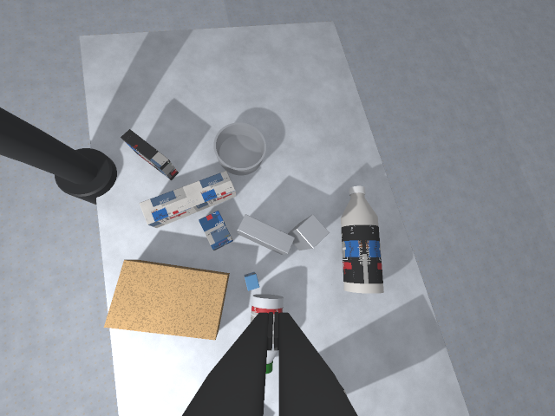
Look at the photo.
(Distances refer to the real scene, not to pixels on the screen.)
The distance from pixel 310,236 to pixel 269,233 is 6.6 cm.
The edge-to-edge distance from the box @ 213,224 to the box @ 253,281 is 6.4 cm.
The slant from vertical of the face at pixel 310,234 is 90°.
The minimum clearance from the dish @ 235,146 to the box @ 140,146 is 7.6 cm.
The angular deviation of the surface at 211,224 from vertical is 90°.
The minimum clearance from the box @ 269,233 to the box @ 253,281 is 4.9 cm.
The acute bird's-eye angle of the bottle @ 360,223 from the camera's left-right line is 89°.
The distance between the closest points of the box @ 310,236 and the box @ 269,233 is 0.5 cm.
